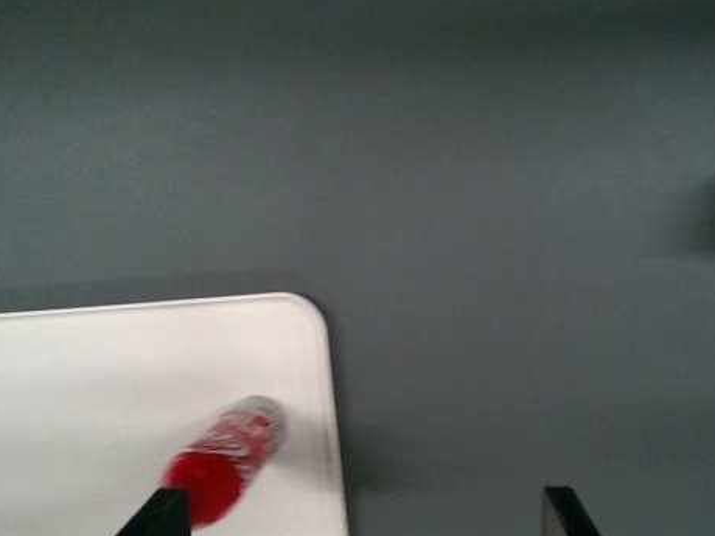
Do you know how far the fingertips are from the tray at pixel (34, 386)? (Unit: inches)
around 17.4 in
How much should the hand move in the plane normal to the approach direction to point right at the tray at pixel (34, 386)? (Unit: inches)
11.4 in left / 2.6 in down
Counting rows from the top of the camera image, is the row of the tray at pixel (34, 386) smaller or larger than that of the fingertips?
smaller
